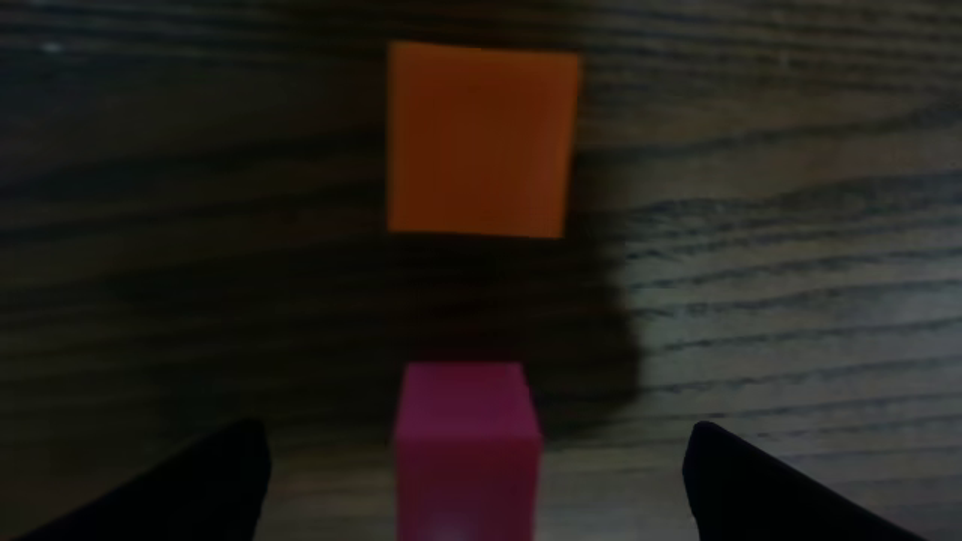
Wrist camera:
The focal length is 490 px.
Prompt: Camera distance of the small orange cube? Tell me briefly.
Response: Estimated at 7 centimeters.

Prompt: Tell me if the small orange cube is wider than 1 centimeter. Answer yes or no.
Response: yes

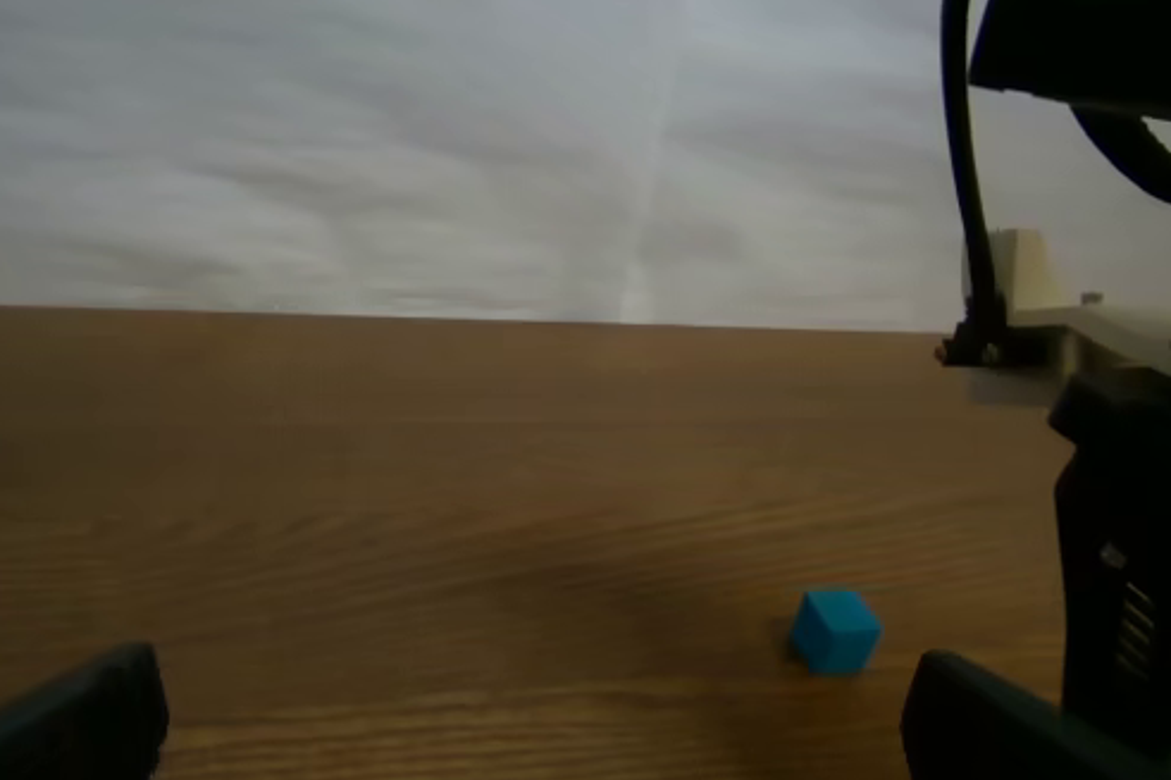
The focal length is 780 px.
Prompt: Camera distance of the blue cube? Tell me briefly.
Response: Estimated at 34 centimeters.

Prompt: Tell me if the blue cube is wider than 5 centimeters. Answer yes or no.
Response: no

